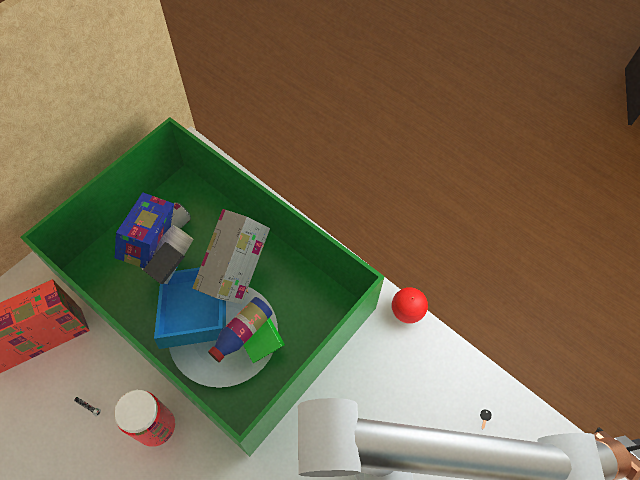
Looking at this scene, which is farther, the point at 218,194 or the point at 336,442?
the point at 218,194

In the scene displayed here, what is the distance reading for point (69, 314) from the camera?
112.8 cm

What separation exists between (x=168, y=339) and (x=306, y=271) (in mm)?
339

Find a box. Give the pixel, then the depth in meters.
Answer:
[143,230], 1.119 meters

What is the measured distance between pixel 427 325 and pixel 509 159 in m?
1.204

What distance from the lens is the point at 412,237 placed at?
205.0 centimetres

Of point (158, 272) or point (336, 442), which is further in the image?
point (158, 272)

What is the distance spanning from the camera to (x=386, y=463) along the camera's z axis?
30.90 inches

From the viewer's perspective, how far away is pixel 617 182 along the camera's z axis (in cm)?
217.2

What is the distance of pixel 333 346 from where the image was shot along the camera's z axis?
111.5 centimetres

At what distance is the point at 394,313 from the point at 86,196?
0.692m

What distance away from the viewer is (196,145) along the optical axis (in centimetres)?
126.9

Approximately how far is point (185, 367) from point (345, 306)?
358 millimetres

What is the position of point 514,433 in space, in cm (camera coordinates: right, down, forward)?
(38.4, 38.2, 113.5)

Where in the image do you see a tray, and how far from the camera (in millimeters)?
(187, 312), 1191 millimeters

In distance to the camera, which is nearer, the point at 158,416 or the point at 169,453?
the point at 158,416

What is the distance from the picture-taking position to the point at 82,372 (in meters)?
1.180

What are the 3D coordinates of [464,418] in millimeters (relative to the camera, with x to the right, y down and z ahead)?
(289, 357, 1147)

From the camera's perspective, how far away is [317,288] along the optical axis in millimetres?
1271
